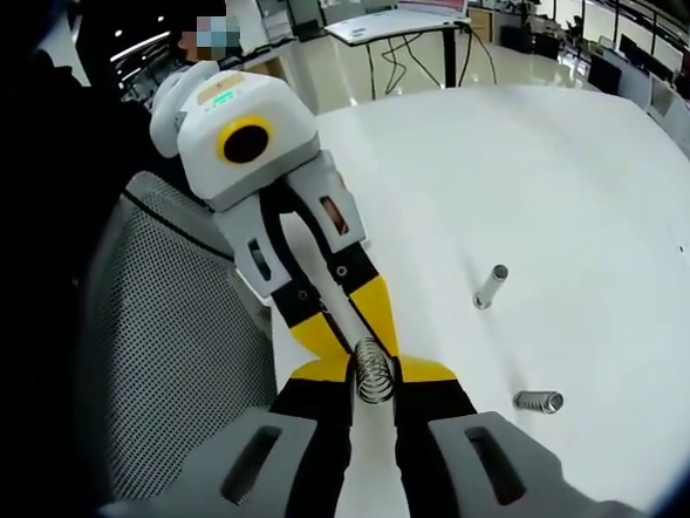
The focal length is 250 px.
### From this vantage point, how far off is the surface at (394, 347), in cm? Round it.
13 centimeters.

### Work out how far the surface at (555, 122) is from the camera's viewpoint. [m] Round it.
0.27 meters.

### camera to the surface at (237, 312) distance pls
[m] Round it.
0.23 meters.

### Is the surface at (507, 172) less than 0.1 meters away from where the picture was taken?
No.

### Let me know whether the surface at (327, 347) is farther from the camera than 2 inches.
Yes.

